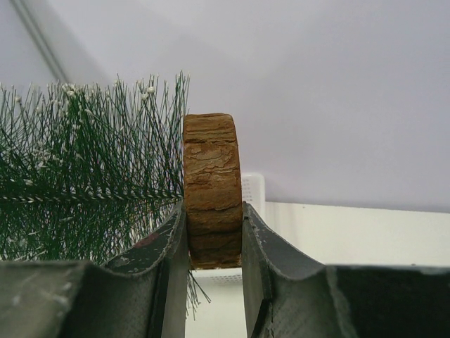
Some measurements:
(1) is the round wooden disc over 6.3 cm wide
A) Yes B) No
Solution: B) No
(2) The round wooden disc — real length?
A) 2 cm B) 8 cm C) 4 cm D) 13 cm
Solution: B) 8 cm
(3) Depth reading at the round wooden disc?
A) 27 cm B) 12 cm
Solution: B) 12 cm
